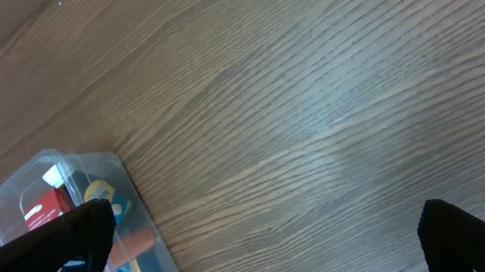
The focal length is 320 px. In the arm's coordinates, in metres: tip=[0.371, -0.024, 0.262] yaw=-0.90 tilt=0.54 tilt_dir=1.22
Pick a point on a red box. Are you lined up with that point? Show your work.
Red box: pixel (54, 204)
Spot straight below the gripper: (338, 136)
Error right in the picture ≈ -0.329 m
Error up in the picture ≈ -0.086 m
Picture right, in the arm's axes = (cos(yaw), sin(yaw)) = (cos(-0.90), sin(-0.90)) = (0.622, -0.783)
Picture up, in the arm's axes = (-sin(yaw), cos(yaw)) = (0.783, 0.622)
Move = error right · picture right + error up · picture up = -0.329 · (0.622, -0.783) + (-0.086) · (0.783, 0.622) = (-0.272, 0.204) m
New position = tip + move = (0.371, -0.024) + (-0.272, 0.204) = (0.099, 0.180) m
Distance to move = √((-0.272)² + 0.204²) = 0.340 m
Lined up (within 0.02 m)? 0.340 ≥ 0.02, so no
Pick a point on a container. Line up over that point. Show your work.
Container: pixel (89, 174)
Spot straight below the gripper: (338, 136)
Error right in the picture ≈ -0.294 m
Error up in the picture ≈ -0.050 m
Picture right, in the arm's axes = (cos(yaw), sin(yaw)) = (cos(-0.90), sin(-0.90)) = (0.622, -0.783)
Picture up, in the arm's axes = (-sin(yaw), cos(yaw)) = (0.783, 0.622)
Move = error right · picture right + error up · picture up = -0.294 · (0.622, -0.783) + (-0.050) · (0.783, 0.622) = (-0.222, 0.199) m
New position = tip + move = (0.371, -0.024) + (-0.222, 0.199) = (0.149, 0.175) m
Distance to move = √((-0.222)² + 0.199²) = 0.298 m
Already lined up (within 0.02 m)? 0.298 ≥ 0.02, so no
